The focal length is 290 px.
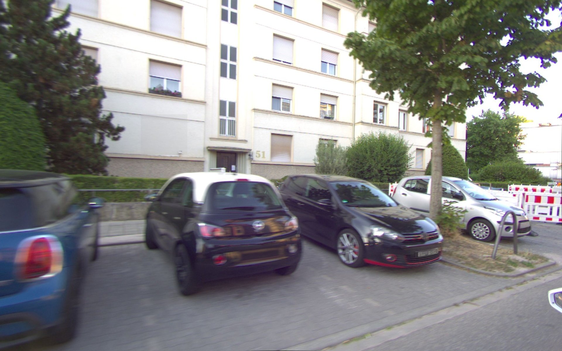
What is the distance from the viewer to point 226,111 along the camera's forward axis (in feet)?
55.9

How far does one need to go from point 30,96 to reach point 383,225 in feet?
35.5

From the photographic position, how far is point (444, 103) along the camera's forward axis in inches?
258

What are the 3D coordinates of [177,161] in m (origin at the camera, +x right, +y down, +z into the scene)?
(-5.61, -0.80, 15.27)

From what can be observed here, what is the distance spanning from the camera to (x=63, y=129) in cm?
992

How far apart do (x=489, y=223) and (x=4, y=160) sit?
501 inches

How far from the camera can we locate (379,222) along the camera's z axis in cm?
458

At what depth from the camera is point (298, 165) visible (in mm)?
19036

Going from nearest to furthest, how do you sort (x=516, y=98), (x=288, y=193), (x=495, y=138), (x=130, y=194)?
(x=288, y=193) < (x=516, y=98) < (x=130, y=194) < (x=495, y=138)

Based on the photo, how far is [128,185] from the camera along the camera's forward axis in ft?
26.8

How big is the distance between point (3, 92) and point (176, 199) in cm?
805

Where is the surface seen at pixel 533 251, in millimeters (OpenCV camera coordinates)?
(5239, 1481, 6033)

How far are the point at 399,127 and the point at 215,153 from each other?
16.1 meters

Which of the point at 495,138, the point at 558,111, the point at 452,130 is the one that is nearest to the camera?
the point at 558,111

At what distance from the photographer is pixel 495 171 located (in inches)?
974

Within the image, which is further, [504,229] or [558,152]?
[558,152]

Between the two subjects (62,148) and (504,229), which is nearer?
(504,229)

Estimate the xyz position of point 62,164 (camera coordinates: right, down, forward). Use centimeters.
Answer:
(-738, -43, 965)

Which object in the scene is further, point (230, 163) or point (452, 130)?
point (452, 130)

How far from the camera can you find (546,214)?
1043 cm

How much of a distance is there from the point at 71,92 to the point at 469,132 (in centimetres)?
4693

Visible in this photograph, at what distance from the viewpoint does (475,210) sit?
23.9 ft

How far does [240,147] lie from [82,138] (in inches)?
337
